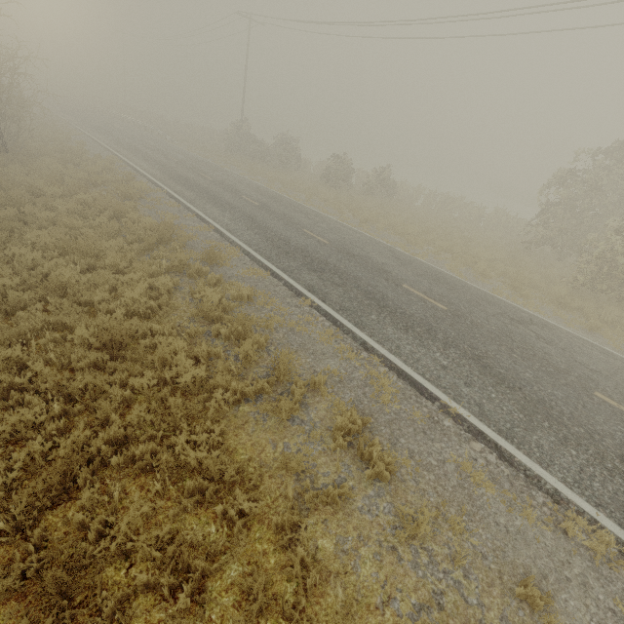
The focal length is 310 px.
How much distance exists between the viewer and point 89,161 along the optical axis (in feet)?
60.7

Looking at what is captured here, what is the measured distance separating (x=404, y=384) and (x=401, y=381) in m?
0.09

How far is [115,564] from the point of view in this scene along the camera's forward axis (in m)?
3.67

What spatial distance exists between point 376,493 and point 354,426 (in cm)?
104

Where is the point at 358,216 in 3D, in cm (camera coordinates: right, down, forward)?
(295, -605, 1986)

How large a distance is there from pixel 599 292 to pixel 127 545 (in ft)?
62.2

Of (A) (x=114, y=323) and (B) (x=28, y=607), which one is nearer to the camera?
(B) (x=28, y=607)

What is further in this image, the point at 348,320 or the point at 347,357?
the point at 348,320

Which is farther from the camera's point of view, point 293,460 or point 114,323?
point 114,323

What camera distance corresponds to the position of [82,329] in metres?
6.17

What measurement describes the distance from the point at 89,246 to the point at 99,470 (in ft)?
24.7

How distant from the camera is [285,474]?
15.9ft

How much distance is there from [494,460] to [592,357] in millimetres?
6175

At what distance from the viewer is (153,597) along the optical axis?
3488mm

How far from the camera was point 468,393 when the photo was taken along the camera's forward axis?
22.4 feet

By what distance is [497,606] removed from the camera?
381 centimetres

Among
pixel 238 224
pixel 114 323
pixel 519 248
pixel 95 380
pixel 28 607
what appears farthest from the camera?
pixel 519 248

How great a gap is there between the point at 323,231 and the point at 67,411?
12.2 m

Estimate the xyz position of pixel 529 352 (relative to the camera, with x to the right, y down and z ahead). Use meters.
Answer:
(6.03, 1.12, 8.63)

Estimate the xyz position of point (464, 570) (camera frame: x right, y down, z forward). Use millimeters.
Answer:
(1994, 3384, 4078)

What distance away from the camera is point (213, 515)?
14.1ft

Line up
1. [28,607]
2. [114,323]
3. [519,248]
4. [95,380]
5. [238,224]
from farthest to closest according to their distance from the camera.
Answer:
[519,248]
[238,224]
[114,323]
[95,380]
[28,607]

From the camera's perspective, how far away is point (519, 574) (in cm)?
415
